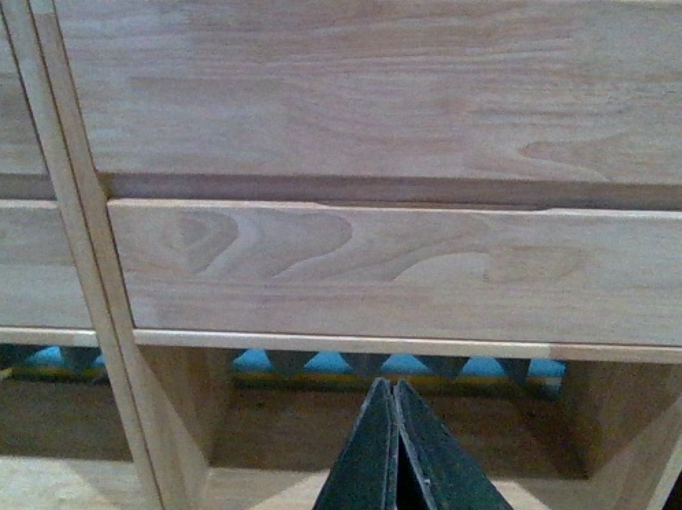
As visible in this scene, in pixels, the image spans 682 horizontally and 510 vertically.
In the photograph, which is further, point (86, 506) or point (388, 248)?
point (86, 506)

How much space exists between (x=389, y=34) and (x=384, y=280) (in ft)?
0.678

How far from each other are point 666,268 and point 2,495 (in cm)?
91.1

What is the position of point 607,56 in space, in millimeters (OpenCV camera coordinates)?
(183, -137, 378)

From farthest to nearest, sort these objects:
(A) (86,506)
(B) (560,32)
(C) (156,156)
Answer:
(A) (86,506) → (C) (156,156) → (B) (560,32)

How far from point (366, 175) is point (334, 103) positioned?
62 mm

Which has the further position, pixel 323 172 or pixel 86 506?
pixel 86 506

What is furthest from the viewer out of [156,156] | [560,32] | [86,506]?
[86,506]

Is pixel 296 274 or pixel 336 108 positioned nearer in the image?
pixel 336 108

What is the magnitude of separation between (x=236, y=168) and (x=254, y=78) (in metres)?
0.074

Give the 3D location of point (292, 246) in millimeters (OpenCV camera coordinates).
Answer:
(-42, -7, 476)

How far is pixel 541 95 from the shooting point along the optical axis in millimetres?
393

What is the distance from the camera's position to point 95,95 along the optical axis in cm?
41.5

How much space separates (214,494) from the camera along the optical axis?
796mm

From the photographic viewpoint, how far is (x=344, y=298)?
1.645 ft

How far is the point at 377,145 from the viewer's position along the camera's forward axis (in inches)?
16.56

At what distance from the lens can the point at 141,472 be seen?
25.17 inches

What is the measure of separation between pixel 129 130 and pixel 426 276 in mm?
273

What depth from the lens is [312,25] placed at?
14.90 inches

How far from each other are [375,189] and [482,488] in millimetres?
387

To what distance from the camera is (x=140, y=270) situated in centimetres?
50.1

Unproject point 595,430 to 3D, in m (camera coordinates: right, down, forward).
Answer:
(0.377, 0.260, 0.794)

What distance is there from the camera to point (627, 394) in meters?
0.690
